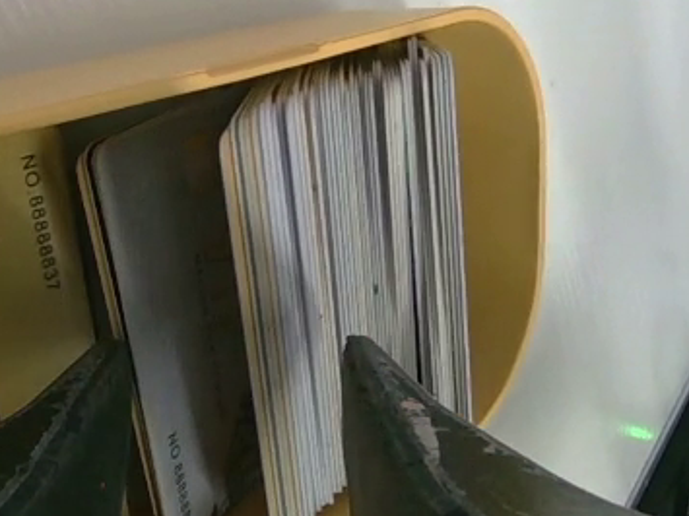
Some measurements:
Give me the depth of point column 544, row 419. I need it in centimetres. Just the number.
35.2

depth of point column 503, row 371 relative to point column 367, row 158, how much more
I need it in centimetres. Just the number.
6.4

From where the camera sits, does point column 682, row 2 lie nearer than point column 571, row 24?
no

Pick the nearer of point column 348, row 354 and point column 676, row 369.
point column 348, row 354

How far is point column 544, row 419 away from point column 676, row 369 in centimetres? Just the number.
16.2

